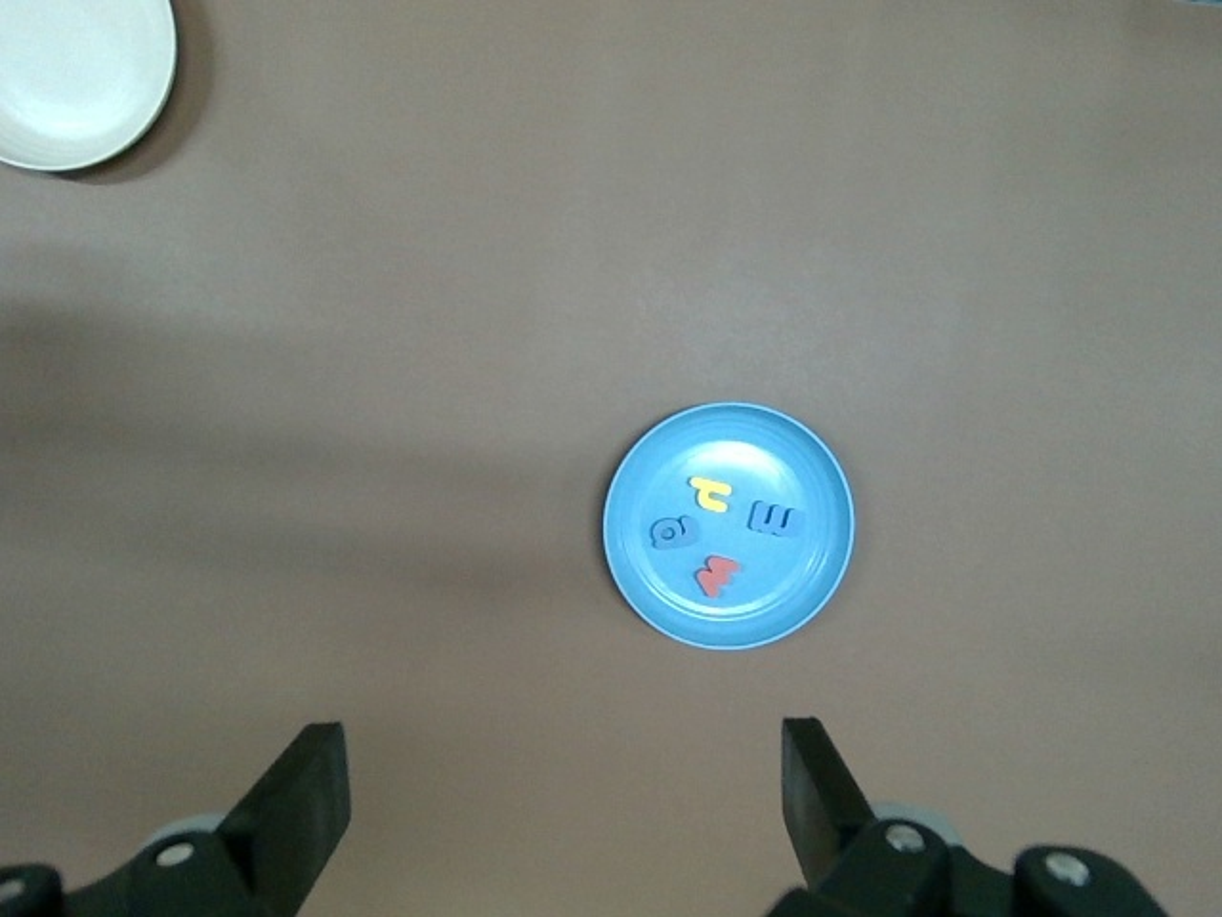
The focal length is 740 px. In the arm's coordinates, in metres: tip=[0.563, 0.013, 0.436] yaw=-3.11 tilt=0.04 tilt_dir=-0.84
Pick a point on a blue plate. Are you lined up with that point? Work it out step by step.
Blue plate: at (728, 520)
Going straight down, the gripper lands at: (610, 492)
Offset right in the picture ~ 0.095 m
Offset up in the picture ~ -0.026 m
Picture right, in the arm's axes = (cos(yaw), sin(yaw)) = (cos(-3.11), sin(-3.11)) = (-1.000, -0.032)
Picture up, in the arm's axes = (-sin(yaw), cos(yaw)) = (0.032, -1.000)
Move = offset right * picture right + offset up * picture up = 0.095 * (-1.000, -0.032) + (-0.026) * (0.032, -1.000) = (-0.096, 0.023) m
Goal = tip + move = (0.563, 0.013) + (-0.096, 0.023) = (0.467, 0.036) m
Distance to move = sqrt((-0.096)**2 + 0.023**2) = 0.099 m
Lined up (within 0.02 m)? 0.099 >= 0.02, so no
